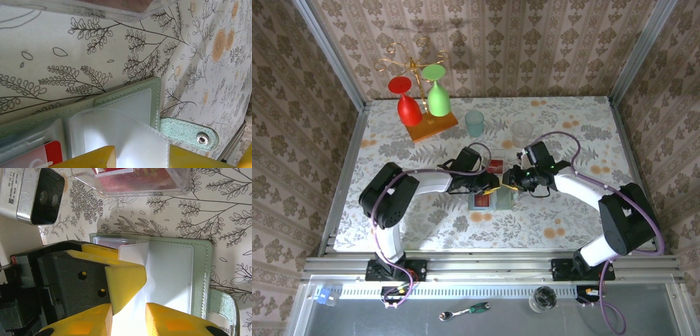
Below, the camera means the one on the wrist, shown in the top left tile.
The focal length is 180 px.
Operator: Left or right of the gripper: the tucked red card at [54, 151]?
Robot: left
